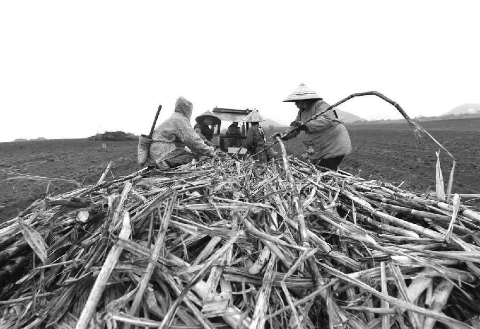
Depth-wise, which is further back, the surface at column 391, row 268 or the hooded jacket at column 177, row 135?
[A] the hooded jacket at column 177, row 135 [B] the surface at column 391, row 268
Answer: A
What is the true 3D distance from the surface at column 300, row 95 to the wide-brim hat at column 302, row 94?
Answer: 0.1 ft.
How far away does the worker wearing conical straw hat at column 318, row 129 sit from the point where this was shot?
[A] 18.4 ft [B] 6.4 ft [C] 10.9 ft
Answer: C
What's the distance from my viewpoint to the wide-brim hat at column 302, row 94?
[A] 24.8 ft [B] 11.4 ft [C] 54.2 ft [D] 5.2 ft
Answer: B
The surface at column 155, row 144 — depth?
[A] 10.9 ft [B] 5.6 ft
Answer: A
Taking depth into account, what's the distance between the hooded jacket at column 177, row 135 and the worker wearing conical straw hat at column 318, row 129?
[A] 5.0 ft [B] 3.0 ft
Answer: A
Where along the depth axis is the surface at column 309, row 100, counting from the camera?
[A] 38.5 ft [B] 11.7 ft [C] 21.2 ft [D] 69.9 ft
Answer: B
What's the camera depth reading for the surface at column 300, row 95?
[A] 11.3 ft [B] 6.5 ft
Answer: A
